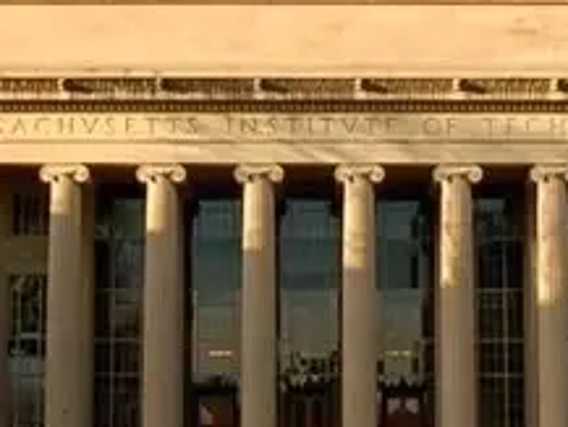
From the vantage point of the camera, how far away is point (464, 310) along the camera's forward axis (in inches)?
2409

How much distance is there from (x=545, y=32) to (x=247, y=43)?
1074 cm

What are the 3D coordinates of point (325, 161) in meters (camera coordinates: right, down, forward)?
(1.42, -1.77, 61.64)

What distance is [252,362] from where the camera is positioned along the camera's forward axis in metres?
60.8

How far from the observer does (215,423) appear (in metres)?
65.4

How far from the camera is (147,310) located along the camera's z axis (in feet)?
202

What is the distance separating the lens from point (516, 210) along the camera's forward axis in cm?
6599

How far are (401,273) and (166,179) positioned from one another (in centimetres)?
988

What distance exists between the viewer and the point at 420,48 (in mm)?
65228

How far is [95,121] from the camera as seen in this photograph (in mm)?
62202

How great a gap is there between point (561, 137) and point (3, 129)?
19.0m

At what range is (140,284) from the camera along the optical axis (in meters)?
65.7

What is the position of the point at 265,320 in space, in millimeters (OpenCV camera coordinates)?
(-612, 3596, 61183)

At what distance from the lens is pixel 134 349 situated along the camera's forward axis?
215ft

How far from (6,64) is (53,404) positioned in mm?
12321

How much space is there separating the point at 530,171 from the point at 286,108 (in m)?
8.57

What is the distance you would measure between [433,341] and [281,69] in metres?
11.3

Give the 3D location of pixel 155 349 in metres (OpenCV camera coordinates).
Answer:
(-4.29, 4.56, 61.18)
